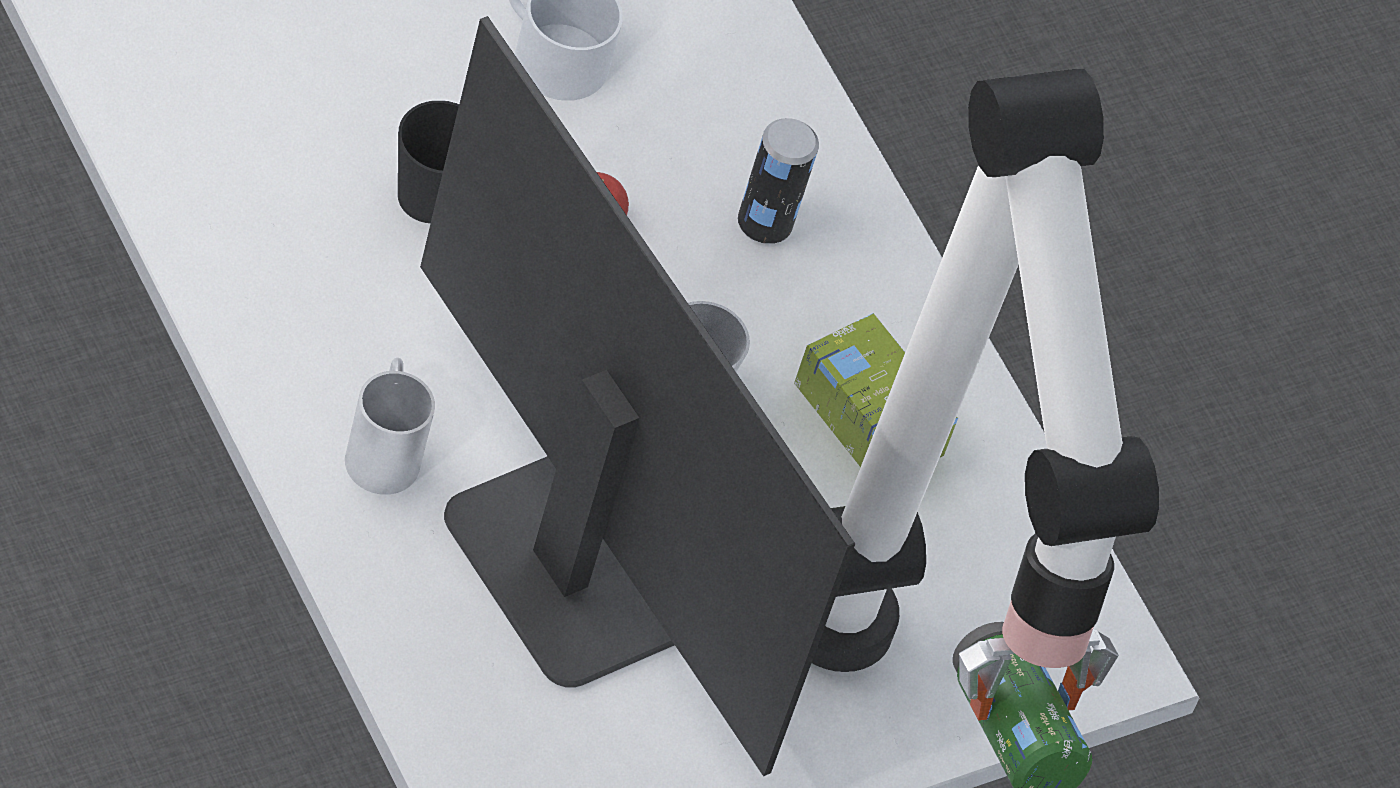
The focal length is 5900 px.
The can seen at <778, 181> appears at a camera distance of 5.45 meters.
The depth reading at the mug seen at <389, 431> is 5.21 meters.
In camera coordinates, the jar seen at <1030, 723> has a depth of 4.82 meters.
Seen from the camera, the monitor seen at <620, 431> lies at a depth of 5.05 meters.
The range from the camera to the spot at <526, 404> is 5.24 meters.
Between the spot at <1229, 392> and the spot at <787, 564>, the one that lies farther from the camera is the spot at <1229, 392>.
